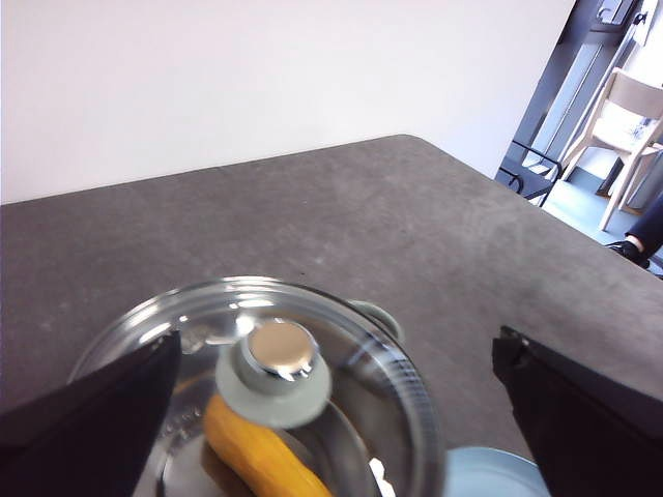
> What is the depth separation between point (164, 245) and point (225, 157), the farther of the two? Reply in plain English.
Approximately 19.9 cm.
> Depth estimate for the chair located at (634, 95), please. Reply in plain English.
Estimated at 241.3 cm.
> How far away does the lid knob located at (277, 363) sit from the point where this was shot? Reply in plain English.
Maybe 27.0 cm.
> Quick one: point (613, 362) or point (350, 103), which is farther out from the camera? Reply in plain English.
My answer is point (350, 103).
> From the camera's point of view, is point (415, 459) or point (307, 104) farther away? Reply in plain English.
Point (307, 104) is more distant.
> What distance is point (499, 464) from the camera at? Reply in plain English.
I'd say 45.5 cm.
